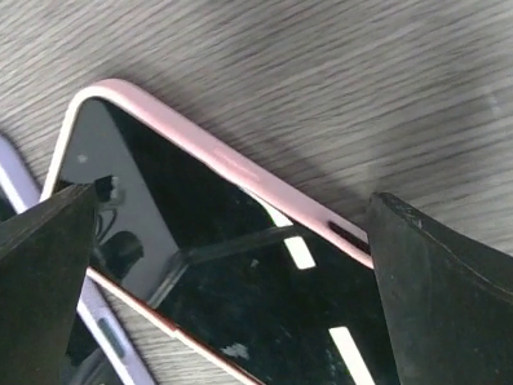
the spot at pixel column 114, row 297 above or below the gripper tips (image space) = below
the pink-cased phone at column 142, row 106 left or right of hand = left
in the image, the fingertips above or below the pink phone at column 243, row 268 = above
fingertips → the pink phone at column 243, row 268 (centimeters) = 2.6
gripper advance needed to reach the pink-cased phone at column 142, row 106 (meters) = 0.025
